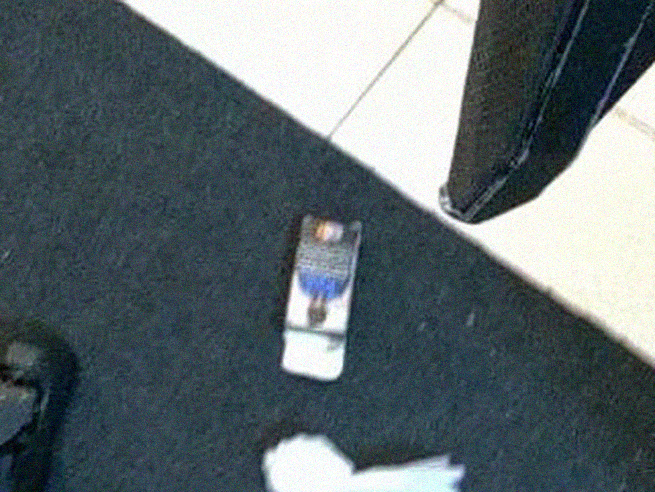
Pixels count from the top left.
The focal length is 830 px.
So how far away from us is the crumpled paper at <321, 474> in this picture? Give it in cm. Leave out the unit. 59.0
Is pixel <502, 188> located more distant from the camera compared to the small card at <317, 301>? No.
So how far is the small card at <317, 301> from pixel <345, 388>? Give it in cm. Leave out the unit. 7.2
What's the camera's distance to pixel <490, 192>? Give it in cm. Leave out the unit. 9.8
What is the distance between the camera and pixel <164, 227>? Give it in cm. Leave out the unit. 67.7
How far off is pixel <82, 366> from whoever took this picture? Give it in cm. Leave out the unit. 62.7
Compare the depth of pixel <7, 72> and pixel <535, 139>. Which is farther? pixel <7, 72>
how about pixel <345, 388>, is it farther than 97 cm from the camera No.
